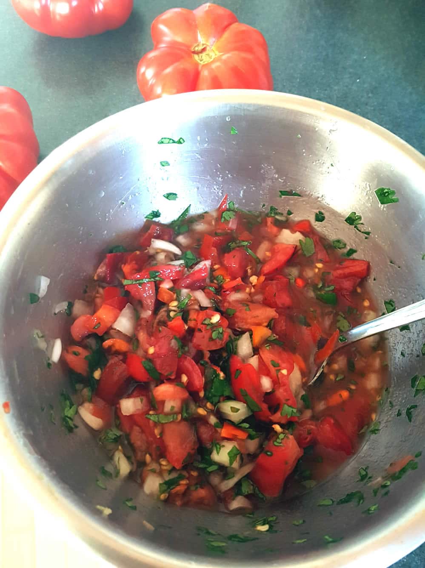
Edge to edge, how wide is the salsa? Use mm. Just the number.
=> 129
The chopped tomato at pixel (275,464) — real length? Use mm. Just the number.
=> 24
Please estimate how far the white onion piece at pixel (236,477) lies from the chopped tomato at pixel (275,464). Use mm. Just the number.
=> 16
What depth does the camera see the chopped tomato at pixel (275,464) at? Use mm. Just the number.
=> 231
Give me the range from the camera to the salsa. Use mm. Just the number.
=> 252
